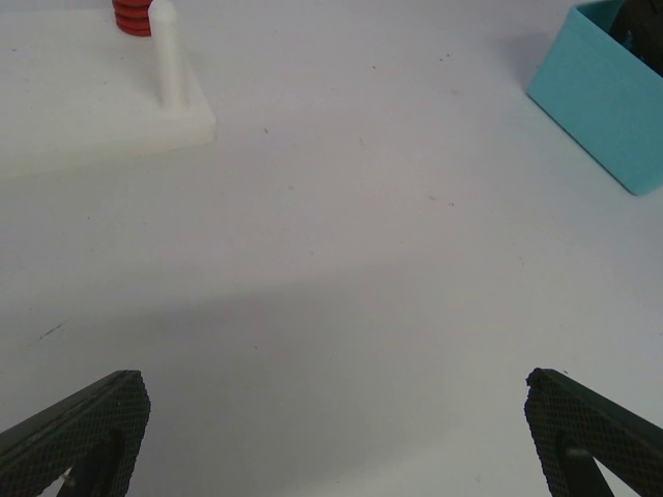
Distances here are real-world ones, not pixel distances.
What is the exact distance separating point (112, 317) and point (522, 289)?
22.2cm

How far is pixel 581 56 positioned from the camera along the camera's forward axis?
0.976 ft

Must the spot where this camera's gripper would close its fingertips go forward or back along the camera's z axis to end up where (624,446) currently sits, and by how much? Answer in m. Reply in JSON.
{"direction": "back", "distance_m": 0.032}

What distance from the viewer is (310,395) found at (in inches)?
7.29

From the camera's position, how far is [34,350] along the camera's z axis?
0.170 m

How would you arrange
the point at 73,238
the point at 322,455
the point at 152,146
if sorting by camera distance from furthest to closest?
the point at 152,146 → the point at 73,238 → the point at 322,455

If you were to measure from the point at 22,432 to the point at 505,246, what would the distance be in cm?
25.0

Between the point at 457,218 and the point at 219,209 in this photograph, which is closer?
the point at 219,209

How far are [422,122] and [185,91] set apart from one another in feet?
0.538

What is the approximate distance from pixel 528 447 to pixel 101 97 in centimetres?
29.4

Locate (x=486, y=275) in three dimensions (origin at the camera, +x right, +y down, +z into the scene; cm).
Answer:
(9.3, 1.4, 24.0)

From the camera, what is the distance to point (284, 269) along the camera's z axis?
0.703 ft

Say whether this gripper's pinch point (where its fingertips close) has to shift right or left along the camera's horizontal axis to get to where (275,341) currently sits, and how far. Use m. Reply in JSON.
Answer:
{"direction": "left", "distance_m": 0.027}

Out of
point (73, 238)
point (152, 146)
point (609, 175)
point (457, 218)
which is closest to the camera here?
point (73, 238)

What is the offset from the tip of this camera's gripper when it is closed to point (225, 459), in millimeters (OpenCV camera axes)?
(-44, 50, 70)

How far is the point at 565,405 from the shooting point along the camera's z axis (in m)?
0.079

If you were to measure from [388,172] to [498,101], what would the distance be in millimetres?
140

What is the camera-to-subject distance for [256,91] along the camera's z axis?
0.909ft

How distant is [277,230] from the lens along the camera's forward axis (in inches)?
8.87

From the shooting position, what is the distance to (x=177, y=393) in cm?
17.4

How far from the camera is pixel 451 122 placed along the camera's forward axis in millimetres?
305

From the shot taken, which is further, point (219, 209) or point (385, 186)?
point (385, 186)

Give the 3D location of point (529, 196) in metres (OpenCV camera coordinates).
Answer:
(0.140, -0.040, 0.283)

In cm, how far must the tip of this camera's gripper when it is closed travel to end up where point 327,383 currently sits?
9.8

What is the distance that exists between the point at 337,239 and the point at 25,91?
0.625ft

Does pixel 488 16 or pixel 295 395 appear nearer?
pixel 295 395

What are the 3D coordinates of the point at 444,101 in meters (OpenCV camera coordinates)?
(0.090, -0.118, 0.317)
